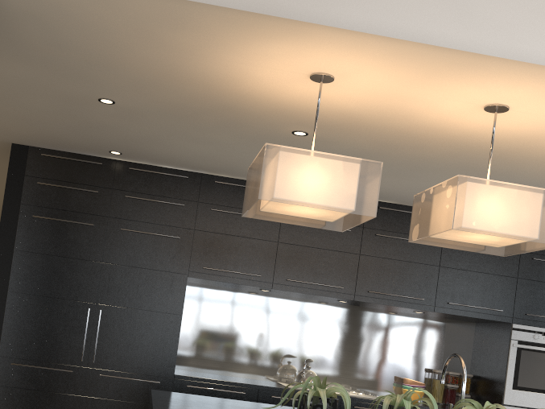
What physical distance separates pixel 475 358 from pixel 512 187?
12.6ft

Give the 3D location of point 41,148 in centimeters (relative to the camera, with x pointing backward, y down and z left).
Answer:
(-582, -46, 189)

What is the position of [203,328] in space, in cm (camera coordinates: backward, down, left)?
(-649, 115, 64)

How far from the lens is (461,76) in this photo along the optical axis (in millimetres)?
3409

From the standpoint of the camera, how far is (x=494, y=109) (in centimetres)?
375

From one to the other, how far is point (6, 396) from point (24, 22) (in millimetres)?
3292

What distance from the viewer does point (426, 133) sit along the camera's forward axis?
14.1ft

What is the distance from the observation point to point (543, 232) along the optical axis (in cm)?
340

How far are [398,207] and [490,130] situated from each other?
7.22 ft

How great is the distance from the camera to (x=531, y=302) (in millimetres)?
6352

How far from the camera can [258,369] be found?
6.52m

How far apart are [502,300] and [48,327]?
3892 mm

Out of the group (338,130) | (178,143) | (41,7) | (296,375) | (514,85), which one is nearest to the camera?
(41,7)

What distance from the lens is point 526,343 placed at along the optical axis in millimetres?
6286

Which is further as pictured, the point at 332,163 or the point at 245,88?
the point at 245,88

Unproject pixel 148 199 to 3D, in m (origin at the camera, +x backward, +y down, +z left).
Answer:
(-5.88, -0.04, 1.02)

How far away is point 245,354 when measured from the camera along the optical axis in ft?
21.4

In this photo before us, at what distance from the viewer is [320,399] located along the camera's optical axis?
3.02 metres

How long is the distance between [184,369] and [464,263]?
2663 mm

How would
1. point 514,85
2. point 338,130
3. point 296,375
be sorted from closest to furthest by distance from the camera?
point 514,85 < point 338,130 < point 296,375

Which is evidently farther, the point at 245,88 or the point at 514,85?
the point at 245,88

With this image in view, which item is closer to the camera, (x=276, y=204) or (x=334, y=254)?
(x=276, y=204)

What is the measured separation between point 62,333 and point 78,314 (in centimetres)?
20
